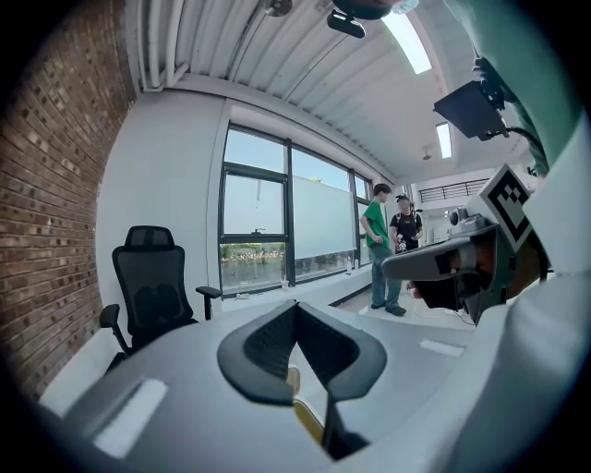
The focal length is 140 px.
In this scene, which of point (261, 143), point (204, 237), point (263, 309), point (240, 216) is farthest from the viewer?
point (261, 143)

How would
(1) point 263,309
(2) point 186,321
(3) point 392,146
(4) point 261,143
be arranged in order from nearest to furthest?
1. (2) point 186,321
2. (1) point 263,309
3. (4) point 261,143
4. (3) point 392,146

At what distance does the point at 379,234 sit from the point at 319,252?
94.2 centimetres

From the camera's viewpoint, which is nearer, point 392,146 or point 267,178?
point 267,178

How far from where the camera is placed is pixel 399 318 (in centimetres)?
132.8

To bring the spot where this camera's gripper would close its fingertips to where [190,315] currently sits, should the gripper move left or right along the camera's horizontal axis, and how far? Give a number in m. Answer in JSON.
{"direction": "left", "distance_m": 0.797}

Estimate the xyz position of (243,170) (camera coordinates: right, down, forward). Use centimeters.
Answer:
(-62.1, -77.0, 152.6)

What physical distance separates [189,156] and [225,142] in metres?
0.575

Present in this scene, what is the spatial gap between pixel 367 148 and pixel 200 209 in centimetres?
320.0

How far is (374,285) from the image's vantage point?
1.788 m

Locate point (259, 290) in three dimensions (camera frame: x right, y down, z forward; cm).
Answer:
(-42.7, 68.0, 159.3)

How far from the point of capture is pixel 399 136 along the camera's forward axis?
1.946 m

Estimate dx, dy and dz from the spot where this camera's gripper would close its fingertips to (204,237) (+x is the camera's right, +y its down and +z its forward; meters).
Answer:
(-0.781, -0.025, 0.956)

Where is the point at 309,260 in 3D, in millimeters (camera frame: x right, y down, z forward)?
(225, 393, 2113)

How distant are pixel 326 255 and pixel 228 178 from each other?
73.24 inches

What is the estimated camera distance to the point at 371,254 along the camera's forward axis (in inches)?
68.92

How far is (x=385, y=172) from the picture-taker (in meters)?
3.282

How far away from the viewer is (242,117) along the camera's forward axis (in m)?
1.406

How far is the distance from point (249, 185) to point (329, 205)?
1.411m

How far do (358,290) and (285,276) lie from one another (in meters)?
1.407

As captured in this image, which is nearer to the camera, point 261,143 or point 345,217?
point 261,143

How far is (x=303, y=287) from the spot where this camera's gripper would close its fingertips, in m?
1.791

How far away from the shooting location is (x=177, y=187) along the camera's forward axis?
93.8cm

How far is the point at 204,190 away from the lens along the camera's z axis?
1.075 metres

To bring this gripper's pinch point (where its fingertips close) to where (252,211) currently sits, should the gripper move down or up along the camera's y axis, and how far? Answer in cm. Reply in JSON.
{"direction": "up", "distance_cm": 33.8}

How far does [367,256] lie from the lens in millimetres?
3084
